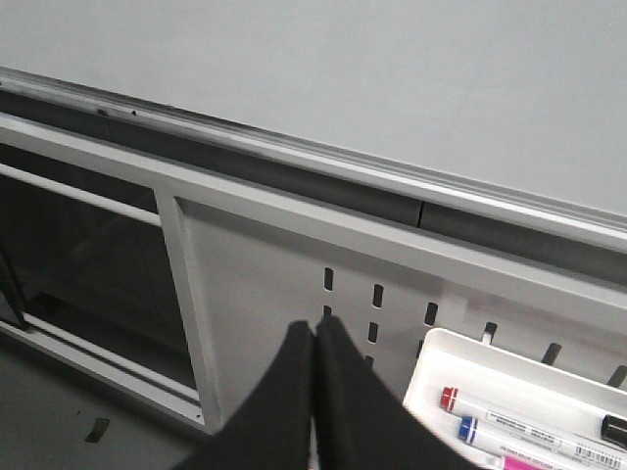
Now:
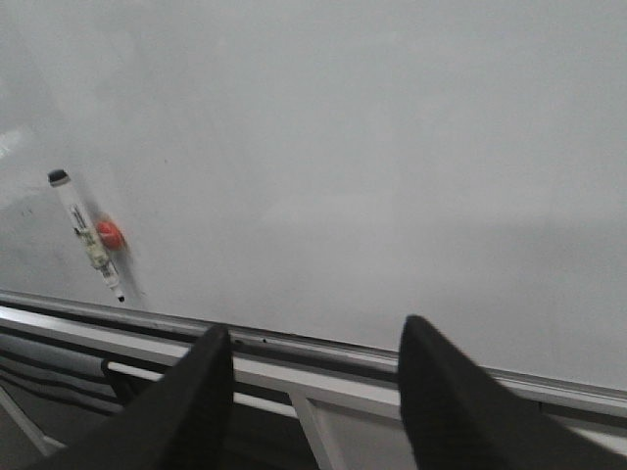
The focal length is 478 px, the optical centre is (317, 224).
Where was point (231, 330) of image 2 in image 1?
[94, 96]
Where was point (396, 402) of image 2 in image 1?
[274, 204]
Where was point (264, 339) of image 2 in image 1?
[133, 110]
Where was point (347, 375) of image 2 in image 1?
[226, 174]
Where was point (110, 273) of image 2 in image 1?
out of view
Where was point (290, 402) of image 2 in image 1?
[154, 206]
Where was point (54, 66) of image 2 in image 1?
out of view
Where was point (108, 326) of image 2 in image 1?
out of view
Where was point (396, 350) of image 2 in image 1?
[288, 133]
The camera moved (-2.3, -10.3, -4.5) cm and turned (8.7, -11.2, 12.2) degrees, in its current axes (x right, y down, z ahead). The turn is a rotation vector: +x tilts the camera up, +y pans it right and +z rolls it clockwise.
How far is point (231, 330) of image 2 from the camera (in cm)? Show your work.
Same point in image 1: (94, 96)
Lens distortion: small
Without the rotation = (94, 96) rotated by (-8.7, 11.2, -12.2) degrees = (190, 213)
Shift in y = 213 - 330 = -117 px
Pixels from centre = 213 - 224 = -11 px
Depth = (focal length * move down - pixels from centre * move ahead) / shift = (478 * (-10.3) - (-11) * (-4.5)) / (-117) = (-4923.4 - 49.5) / (-117) = -4972.9 / (-117) = 42.5 cm
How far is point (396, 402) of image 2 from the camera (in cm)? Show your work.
Same point in image 1: (274, 204)
Lens distortion: small
Without the rotation = (274, 204) rotated by (-8.7, 11.2, -12.2) degrees = (372, 276)
Shift in y = 276 - 402 = -126 px
Pixels from centre = 276 - 224 = 52 px
Depth = (focal length * move down - pixels from centre * move ahead) / shift = (478 * (-10.3) - 52 * (-4.5)) / (-126) = (-4923.4 - (-234)) / (-126) = -4689.4 / (-126) = 37.2 cm
